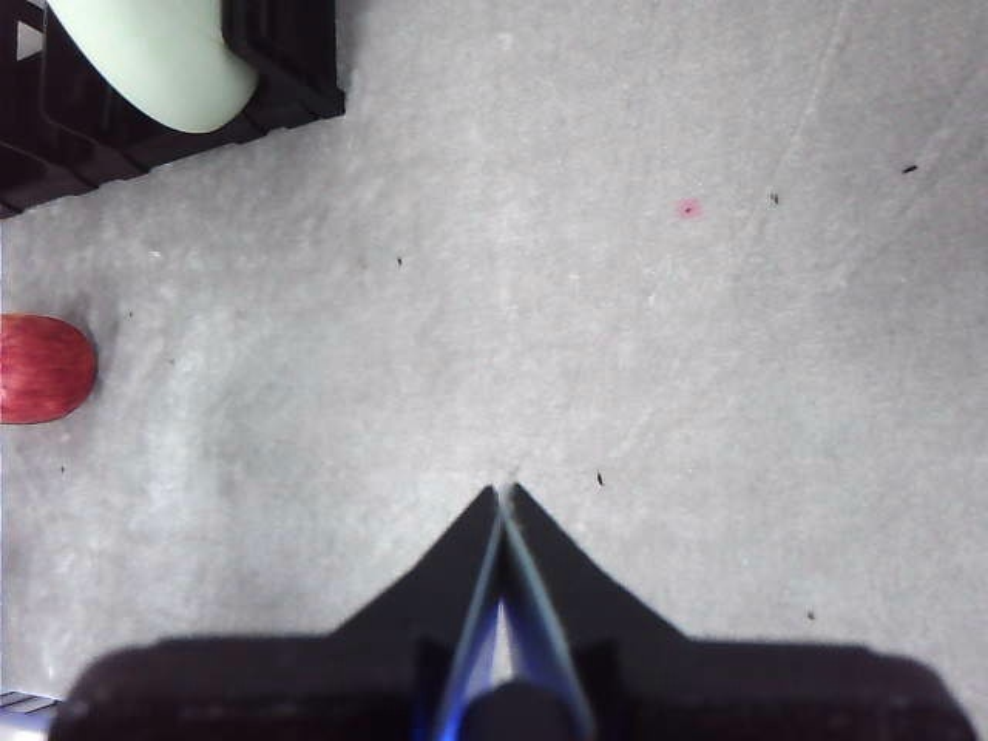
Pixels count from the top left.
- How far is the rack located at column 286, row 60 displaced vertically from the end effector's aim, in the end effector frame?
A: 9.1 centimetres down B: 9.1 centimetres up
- B
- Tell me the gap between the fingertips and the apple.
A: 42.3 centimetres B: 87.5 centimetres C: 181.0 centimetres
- A
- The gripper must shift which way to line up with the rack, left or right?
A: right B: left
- B
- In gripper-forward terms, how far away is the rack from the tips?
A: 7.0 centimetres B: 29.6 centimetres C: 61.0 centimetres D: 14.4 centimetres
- B
